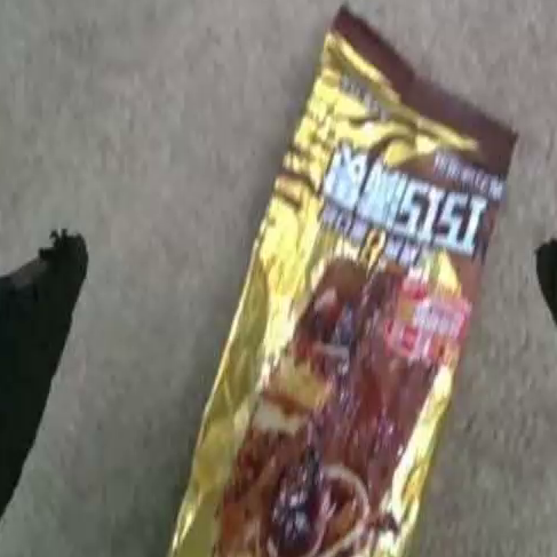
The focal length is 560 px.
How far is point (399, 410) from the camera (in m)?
0.170
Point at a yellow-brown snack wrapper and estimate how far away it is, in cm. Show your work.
Pixel: (332, 391)
Opposite edges: (238, 308), (454, 368)
Size in the image = √((454 - 238)² + (368 - 308)²) = 224 px
True size ≈ 7.1 cm
Depth = focal length · true size / size in the image = 560 · 7.1 / 224 = 17.8 cm
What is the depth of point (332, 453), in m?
0.162
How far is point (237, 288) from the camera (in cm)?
18.1
